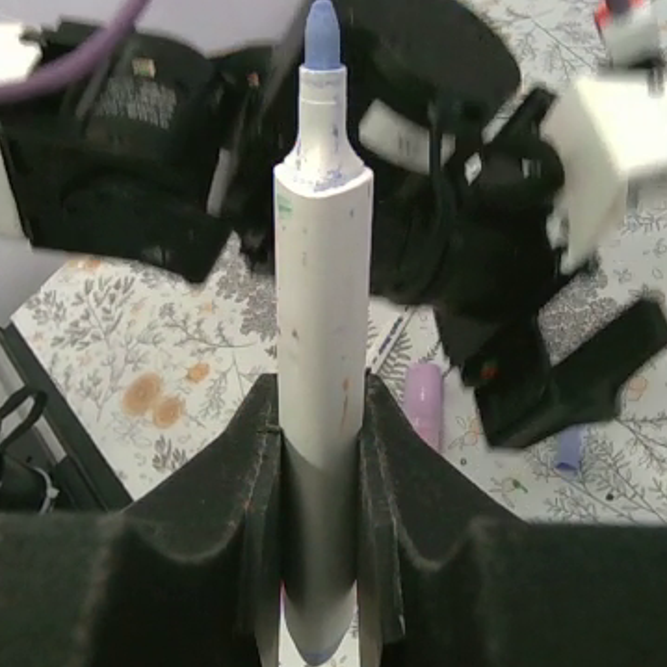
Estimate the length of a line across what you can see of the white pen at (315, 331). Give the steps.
Physical size: about 1.2 cm
Edge pixels: (279, 331), (366, 331)
Size in pixels = 366 - 279 = 87 px
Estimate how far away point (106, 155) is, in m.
0.233
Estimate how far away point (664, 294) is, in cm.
44.0
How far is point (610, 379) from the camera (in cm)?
28.2
